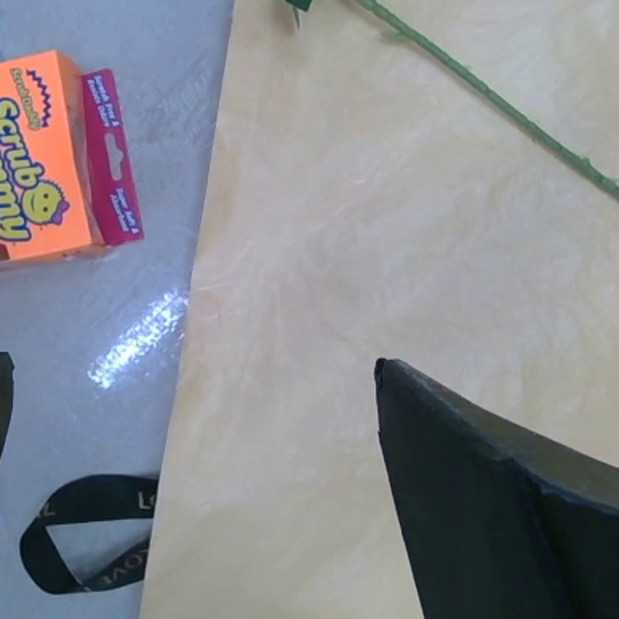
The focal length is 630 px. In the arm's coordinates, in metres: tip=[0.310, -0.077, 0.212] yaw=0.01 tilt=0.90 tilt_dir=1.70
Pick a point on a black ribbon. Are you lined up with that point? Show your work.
Black ribbon: at (96, 498)
Where the gripper would land if it went straight down: (260, 330)
Gap right in the picture: about -0.092 m
Gap up in the picture: about -0.095 m
Picture right, in the arm's axes = (cos(yaw), sin(yaw)) = (cos(0.01), sin(0.01)) = (1.000, 0.010)
Picture up, in the arm's axes = (-sin(yaw), cos(yaw)) = (-0.010, 1.000)
Move = gap right * picture right + gap up * picture up = -0.092 * (1.000, 0.010) + (-0.095) * (-0.010, 1.000) = (-0.091, -0.096) m
New position = tip + move = (0.310, -0.077) + (-0.091, -0.096) = (0.219, -0.173) m
Distance to move = sqrt((-0.091)^2 + (-0.096)^2) = 0.132 m
Lined up (within 0.02 m)? 0.132 >= 0.02, so no
